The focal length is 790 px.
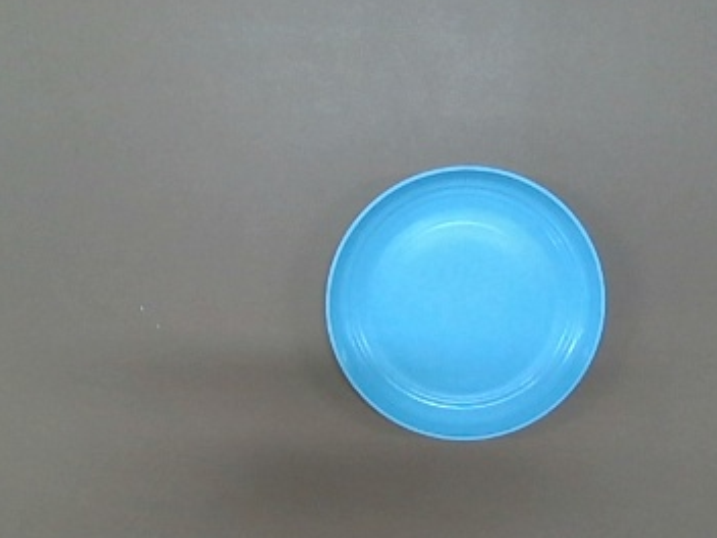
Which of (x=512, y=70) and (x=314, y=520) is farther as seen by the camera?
(x=314, y=520)

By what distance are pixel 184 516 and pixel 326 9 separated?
0.40 m

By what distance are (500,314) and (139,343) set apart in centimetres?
27.1

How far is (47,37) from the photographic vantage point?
575mm

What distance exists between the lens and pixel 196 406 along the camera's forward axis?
60.0cm

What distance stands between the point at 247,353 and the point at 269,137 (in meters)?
0.16

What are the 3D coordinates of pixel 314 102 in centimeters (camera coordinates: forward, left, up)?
(57.3, 3.1, 11.8)

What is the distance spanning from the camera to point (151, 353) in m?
0.60

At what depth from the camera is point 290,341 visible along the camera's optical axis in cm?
59.2

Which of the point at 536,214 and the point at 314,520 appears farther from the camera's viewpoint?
the point at 314,520

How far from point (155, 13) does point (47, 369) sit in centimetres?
27.8

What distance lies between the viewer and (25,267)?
0.59 meters

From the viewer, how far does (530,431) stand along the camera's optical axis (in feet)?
1.94

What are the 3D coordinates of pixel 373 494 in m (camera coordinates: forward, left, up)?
(0.602, -0.012, -0.174)

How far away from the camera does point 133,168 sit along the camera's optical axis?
58.2cm

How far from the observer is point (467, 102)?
1.865 ft
